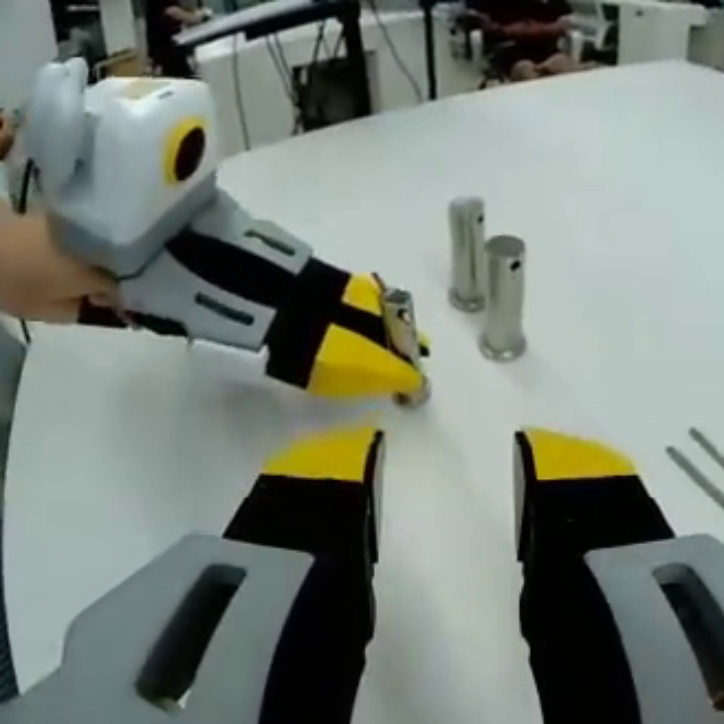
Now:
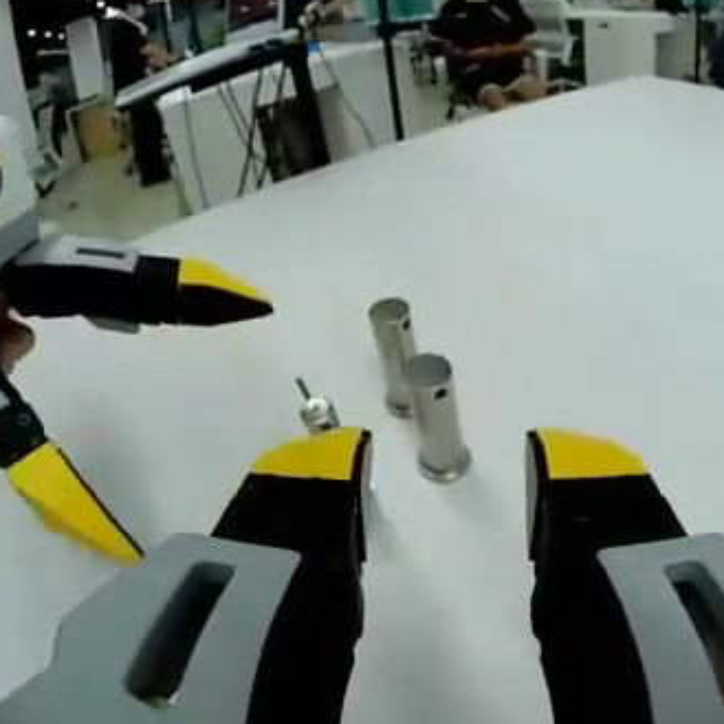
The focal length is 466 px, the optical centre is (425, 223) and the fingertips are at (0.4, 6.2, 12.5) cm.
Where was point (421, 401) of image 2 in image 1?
[496, 274]
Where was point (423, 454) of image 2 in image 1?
[486, 336]
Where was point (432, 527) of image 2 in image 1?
[493, 399]
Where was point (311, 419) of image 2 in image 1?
[390, 303]
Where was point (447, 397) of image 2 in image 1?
[519, 270]
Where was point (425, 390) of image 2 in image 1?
[502, 261]
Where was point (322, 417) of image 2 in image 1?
[400, 302]
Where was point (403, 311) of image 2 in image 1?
[479, 207]
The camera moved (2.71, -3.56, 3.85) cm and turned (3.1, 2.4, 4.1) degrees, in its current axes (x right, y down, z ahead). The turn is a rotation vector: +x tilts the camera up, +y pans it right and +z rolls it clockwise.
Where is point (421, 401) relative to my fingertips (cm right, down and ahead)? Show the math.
Match in image 1: (496, 274)
Lens distortion: too large to triangulate
Depth ≈ 16.9 cm
Right of the camera ≈ -0.2 cm
Down from the camera ≈ 6.8 cm
Offset = (right, down, depth) - fingertips = (-0.2, 6.8, 16.9) - (0.4, 6.2, 12.5) = (-0.6, 0.6, 4.4) cm
Would closing now pinch that exact spot? no
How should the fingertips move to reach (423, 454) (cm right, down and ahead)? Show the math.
Match in image 1: (486, 336)
Lens distortion: too large to triangulate
Depth ≈ 19.1 cm
Right of the camera ≈ -0.1 cm
Down from the camera ≈ 10.4 cm
Offset = (right, down, depth) - fingertips = (-0.1, 10.4, 19.1) - (0.4, 6.2, 12.5) = (-0.5, 4.2, 6.6) cm
Would closing now pinch that exact spot? no
